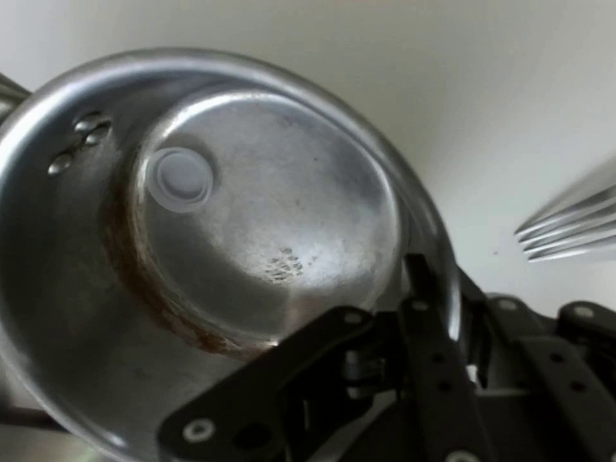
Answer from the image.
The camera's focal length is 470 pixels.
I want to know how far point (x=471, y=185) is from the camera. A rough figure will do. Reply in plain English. It's 21 cm away.
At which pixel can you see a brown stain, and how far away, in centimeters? (x=149, y=302), 23 cm
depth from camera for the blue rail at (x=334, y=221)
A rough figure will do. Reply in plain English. I can't see the blue rail here.
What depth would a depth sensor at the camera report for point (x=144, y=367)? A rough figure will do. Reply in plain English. Looks like 21 cm.
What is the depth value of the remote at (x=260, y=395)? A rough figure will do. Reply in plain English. I don't see any remote in this image.
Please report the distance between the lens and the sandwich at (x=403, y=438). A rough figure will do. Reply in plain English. I can't spot any sandwich.
